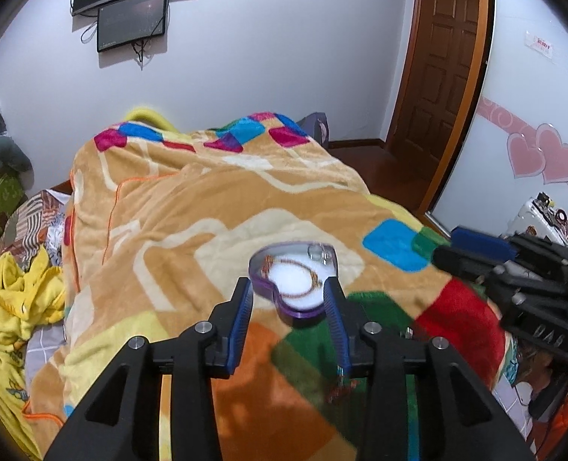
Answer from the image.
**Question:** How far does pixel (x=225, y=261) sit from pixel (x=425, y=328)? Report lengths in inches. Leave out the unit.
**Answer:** 9.9

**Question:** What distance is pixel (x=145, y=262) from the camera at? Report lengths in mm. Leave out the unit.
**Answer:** 248

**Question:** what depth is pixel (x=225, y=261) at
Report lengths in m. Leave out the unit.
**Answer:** 0.278

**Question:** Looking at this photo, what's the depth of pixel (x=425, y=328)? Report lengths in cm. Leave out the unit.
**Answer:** 20.6

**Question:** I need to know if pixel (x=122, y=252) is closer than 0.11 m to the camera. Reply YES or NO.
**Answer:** NO

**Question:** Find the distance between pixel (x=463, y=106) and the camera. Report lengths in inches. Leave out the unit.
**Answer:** 28.6

